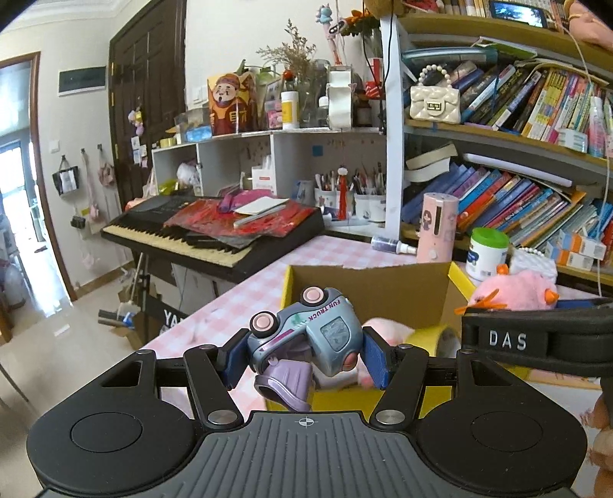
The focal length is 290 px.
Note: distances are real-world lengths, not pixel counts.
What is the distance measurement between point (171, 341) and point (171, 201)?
861mm

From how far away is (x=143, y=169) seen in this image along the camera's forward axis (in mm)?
1736

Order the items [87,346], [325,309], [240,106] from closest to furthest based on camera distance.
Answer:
[325,309] < [240,106] < [87,346]

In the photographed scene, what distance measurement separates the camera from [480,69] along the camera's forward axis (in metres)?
0.479

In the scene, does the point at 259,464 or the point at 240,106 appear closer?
the point at 259,464

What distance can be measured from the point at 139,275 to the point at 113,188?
1.372m

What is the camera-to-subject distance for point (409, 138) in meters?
0.699

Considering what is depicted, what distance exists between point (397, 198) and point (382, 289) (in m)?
0.358

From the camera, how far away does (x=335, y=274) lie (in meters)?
0.382

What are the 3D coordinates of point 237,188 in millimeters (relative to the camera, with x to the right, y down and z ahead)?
(-308, -330, 1192)

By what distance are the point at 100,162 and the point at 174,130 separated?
128.6cm

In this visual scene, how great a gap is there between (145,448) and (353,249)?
69.5 centimetres

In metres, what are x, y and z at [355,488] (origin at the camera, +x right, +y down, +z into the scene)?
(0.008, 0.040, 0.039)

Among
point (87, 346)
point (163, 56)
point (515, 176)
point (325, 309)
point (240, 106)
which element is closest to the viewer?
point (325, 309)

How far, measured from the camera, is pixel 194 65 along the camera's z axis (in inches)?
45.58

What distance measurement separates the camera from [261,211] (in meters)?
0.779

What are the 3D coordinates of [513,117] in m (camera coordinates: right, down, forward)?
(0.511, -0.366, 0.504)

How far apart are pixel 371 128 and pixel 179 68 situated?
1.267m

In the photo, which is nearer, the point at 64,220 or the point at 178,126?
the point at 178,126

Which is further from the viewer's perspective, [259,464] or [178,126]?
[178,126]

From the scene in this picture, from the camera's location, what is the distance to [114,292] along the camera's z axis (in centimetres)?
196.6

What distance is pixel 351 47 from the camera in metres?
0.750

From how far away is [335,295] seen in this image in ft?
0.453
